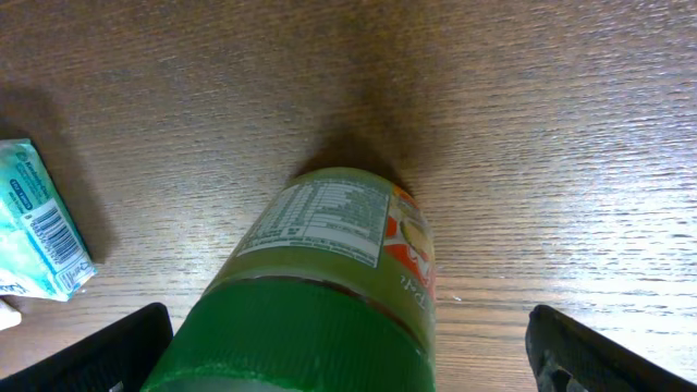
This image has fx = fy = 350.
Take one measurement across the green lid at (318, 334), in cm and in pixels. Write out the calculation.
Real size ≈ 4.8 cm
Edge pixels: (176, 334), (408, 334)
Apparent size = 408 - 176 = 232 px
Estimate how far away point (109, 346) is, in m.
0.072
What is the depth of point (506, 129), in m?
0.111
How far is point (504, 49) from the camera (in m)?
0.100
